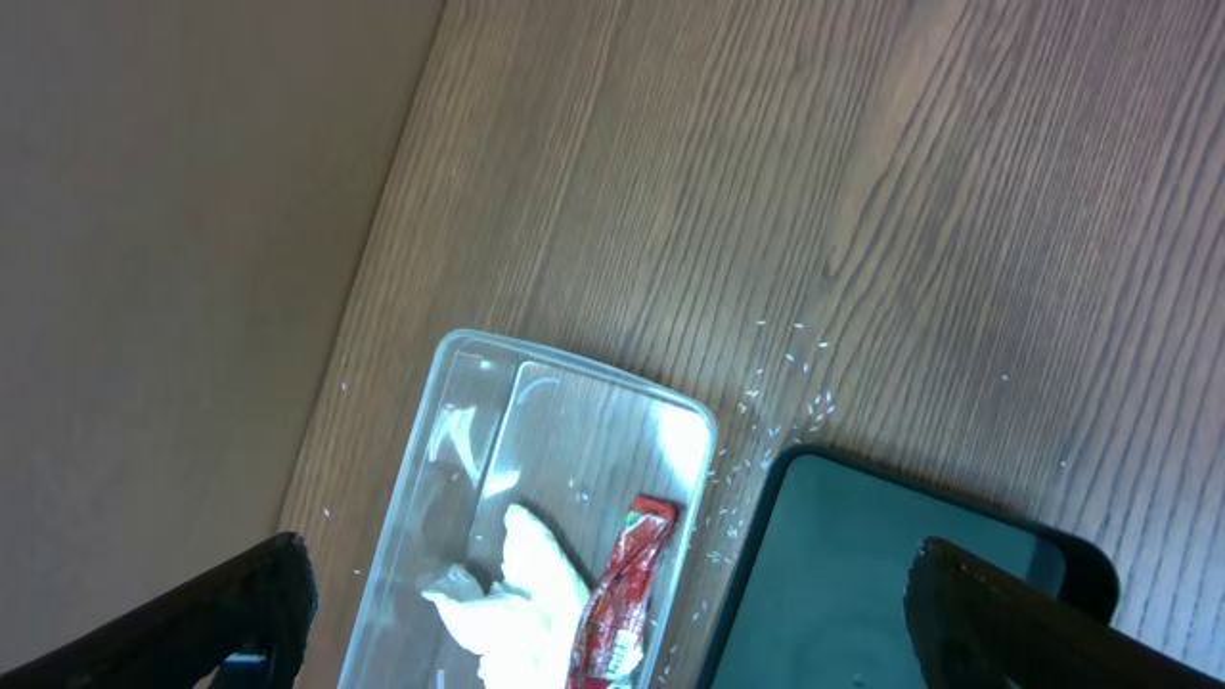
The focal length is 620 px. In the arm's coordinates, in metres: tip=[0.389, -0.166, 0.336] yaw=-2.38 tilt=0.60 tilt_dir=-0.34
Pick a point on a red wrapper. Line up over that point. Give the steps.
Red wrapper: at (605, 653)
Going straight down, the gripper lands at: (758, 439)
Gap right in the image ≈ -0.096 m
Gap up in the image ≈ -0.140 m
Image right, in the arm's axes = (cos(yaw), sin(yaw)) = (cos(-2.38), sin(-2.38)) = (-0.724, -0.690)
Image up, in the arm's axes = (-sin(yaw), cos(yaw)) = (0.690, -0.724)
Move = gap right × image right + gap up × image up = -0.096 × (-0.724, -0.690) + (-0.140) × (0.690, -0.724) = (-0.027, 0.168) m
Target = tip + move = (0.389, -0.166) + (-0.027, 0.168) = (0.362, 0.002) m
Length of the move = √((-0.027)² + 0.168²) = 0.170 m
Lined up already (within 0.02 m)? 0.170 ≥ 0.02, so no
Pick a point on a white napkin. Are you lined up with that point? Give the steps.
White napkin: at (512, 624)
Going straight down, the gripper lands at: (758, 439)
Gap right in the image ≈ -0.161 m
Gap up in the image ≈ -0.127 m
Image right, in the arm's axes = (cos(yaw), sin(yaw)) = (cos(-2.38), sin(-2.38)) = (-0.724, -0.690)
Image up, in the arm's axes = (-sin(yaw), cos(yaw)) = (0.690, -0.724)
Move = gap right × image right + gap up × image up = -0.161 × (-0.724, -0.690) + (-0.127) × (0.690, -0.724) = (0.029, 0.203) m
Target = tip + move = (0.389, -0.166) + (0.029, 0.203) = (0.418, 0.037) m
Length of the move = √(0.029² + 0.203²) = 0.205 m
Lined up (within 0.02 m)? 0.205 ≥ 0.02, so no
